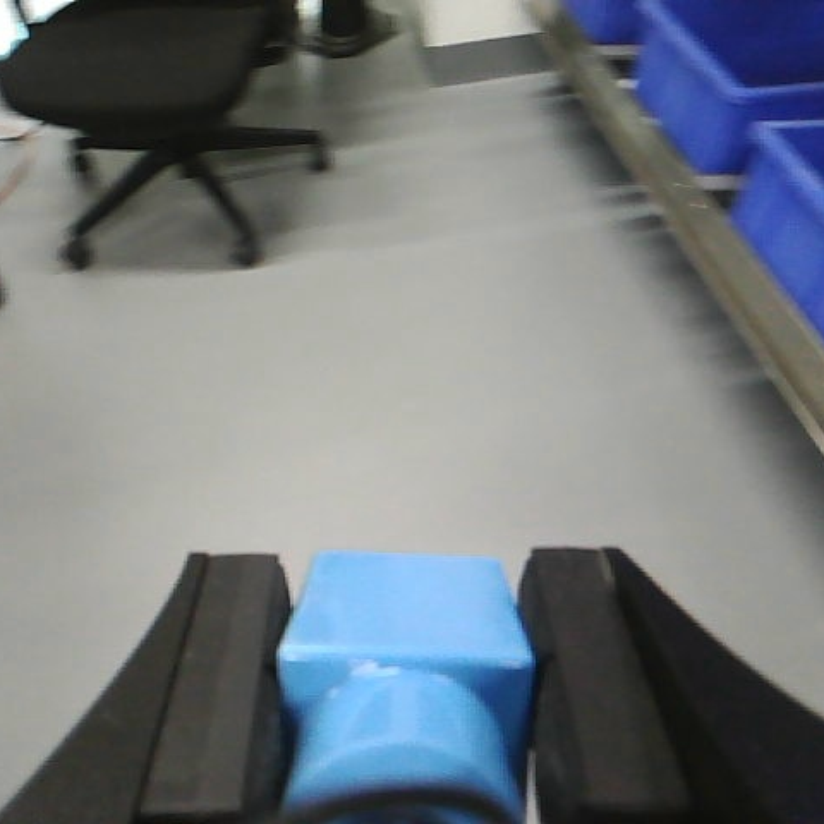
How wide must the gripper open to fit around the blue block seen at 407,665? Just about 1.2 in.
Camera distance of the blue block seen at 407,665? The blue block seen at 407,665 sits about 4.0 in away.
